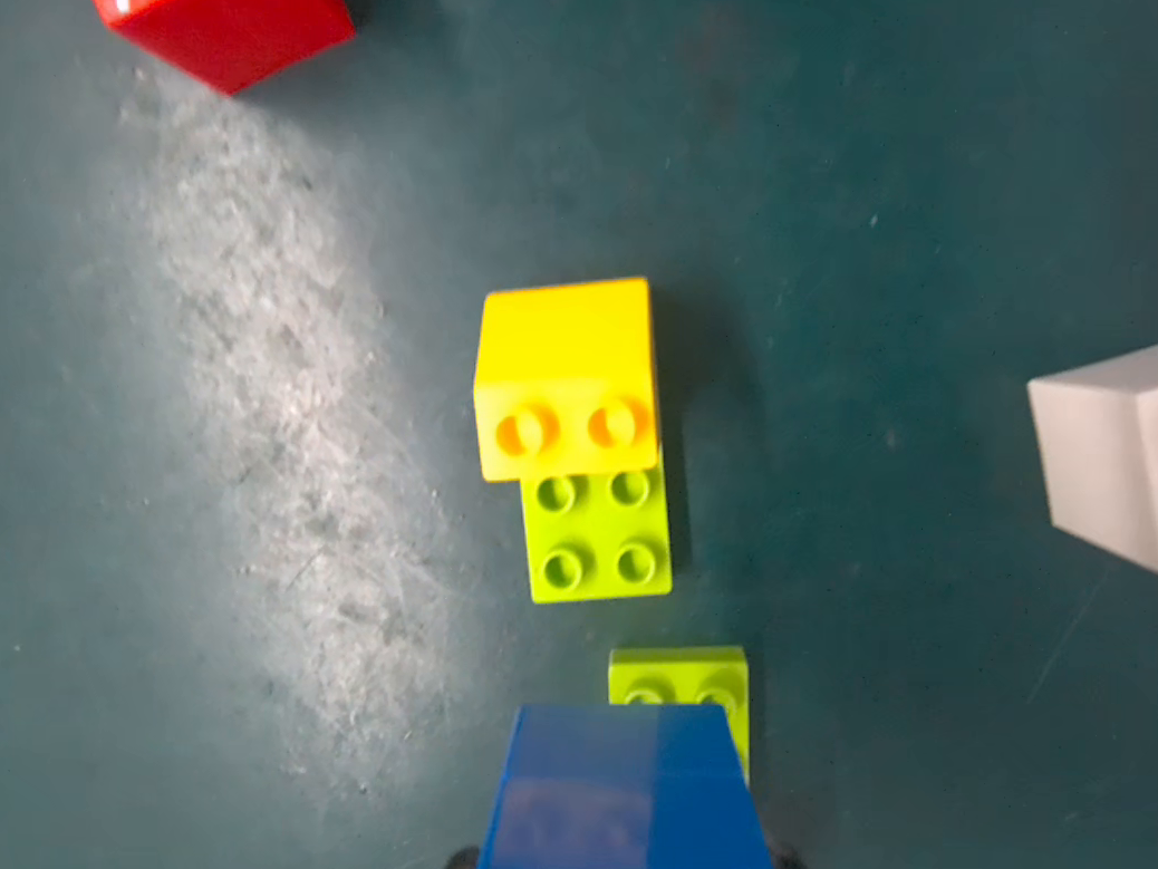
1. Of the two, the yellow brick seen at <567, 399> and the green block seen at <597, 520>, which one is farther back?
That would be the green block.
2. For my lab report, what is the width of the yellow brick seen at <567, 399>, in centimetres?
roughly 3.2 cm
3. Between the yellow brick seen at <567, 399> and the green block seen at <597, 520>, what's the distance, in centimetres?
Best guess: 3.5 cm.
